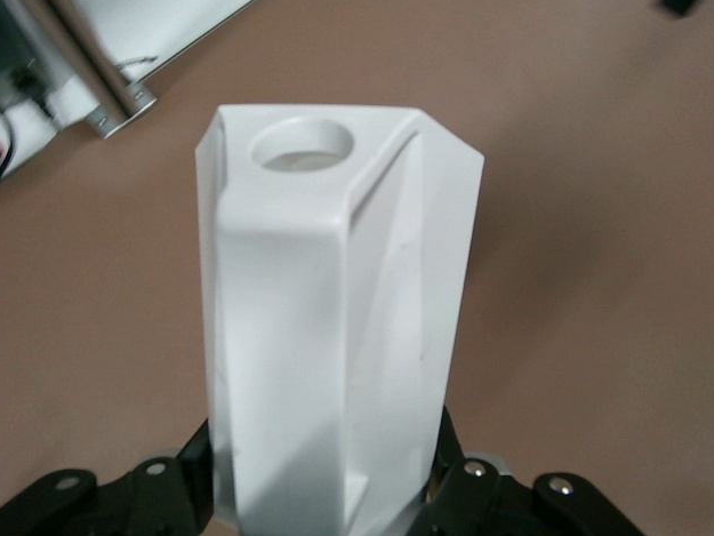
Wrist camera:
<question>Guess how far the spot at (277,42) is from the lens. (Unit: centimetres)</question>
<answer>63.7</answer>
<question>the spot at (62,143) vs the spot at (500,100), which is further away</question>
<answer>spot at (500,100)</answer>
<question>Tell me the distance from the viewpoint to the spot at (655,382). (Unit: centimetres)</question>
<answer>61.3</answer>
